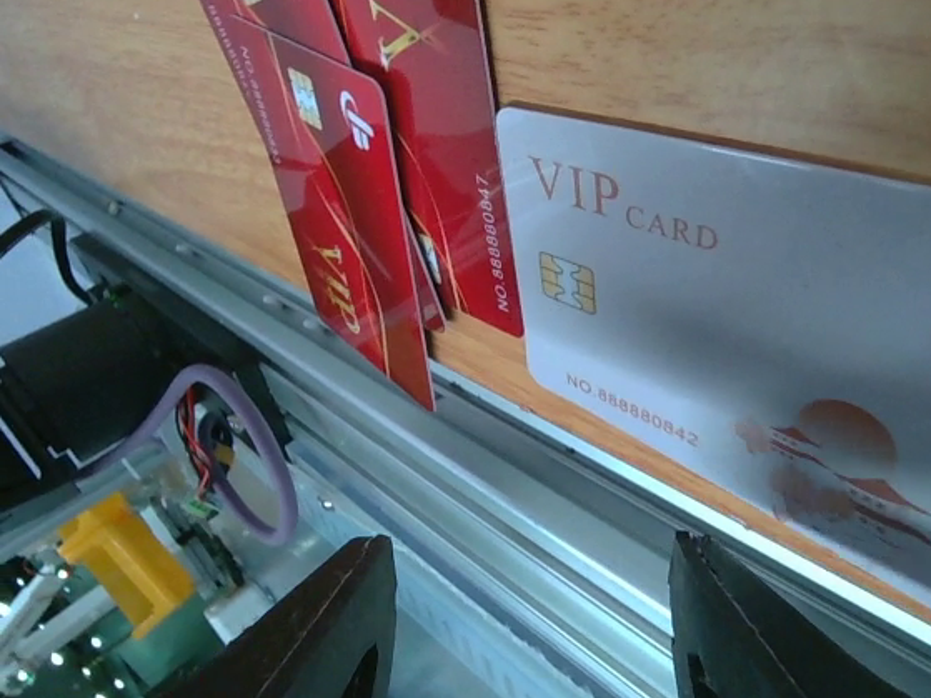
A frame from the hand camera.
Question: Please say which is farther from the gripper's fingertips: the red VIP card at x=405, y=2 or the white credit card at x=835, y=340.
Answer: The red VIP card

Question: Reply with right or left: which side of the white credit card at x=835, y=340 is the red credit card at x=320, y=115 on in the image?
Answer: Left

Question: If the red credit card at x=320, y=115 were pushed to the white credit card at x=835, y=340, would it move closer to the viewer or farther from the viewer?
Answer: Closer

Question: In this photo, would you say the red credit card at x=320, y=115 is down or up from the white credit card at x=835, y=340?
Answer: Up

